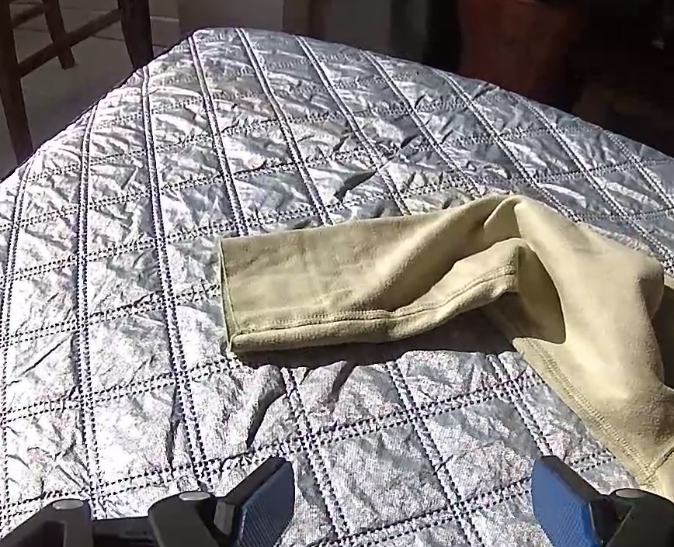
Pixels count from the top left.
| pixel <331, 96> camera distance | 17.6 inches |
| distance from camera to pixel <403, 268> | 11.8 inches |
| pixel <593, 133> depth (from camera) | 16.5 inches |
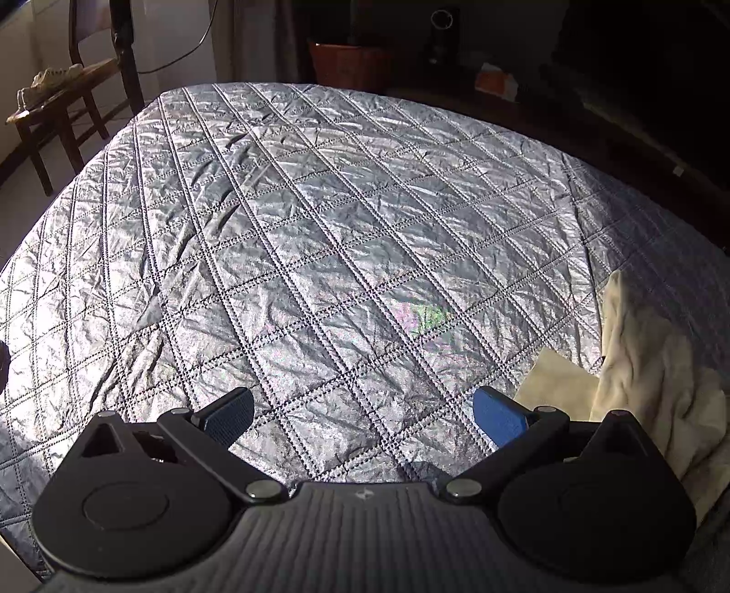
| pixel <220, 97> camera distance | 16.5 inches |
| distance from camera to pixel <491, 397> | 4.7 inches |
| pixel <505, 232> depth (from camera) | 11.8 inches |
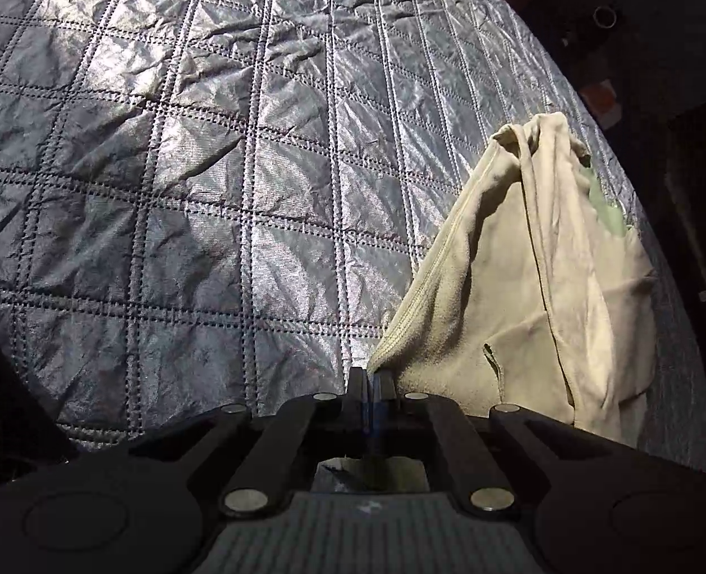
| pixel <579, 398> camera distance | 10.4 inches |
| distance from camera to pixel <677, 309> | 20.6 inches |
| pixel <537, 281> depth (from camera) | 11.4 inches |
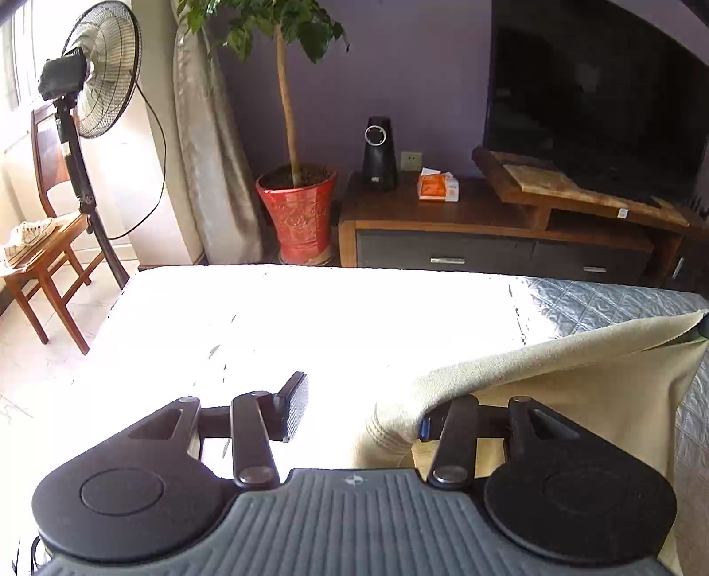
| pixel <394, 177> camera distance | 41.1 inches |
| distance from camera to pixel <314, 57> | 23.1 inches |
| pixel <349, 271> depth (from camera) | 20.3 inches |
